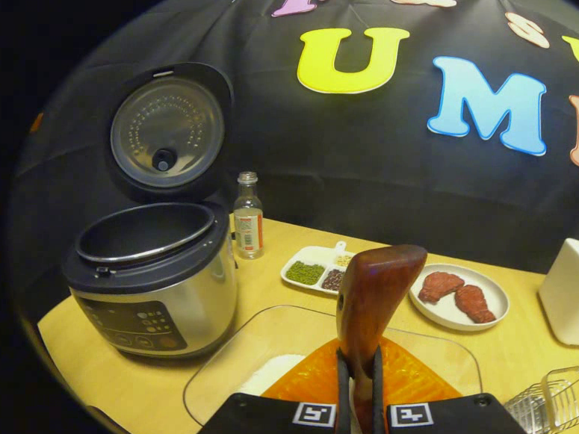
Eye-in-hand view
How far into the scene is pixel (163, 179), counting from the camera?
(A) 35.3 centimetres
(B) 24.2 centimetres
A
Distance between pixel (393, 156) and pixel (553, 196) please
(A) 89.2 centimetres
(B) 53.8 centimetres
B
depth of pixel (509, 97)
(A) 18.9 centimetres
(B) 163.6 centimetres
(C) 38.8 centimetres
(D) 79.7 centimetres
C
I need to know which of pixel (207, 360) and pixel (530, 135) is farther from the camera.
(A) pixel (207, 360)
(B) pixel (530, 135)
B
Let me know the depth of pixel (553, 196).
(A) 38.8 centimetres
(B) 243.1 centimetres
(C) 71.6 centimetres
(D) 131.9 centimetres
A
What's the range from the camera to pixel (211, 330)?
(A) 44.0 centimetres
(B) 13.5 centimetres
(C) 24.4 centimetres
C
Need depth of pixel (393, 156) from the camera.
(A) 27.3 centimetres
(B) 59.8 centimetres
B
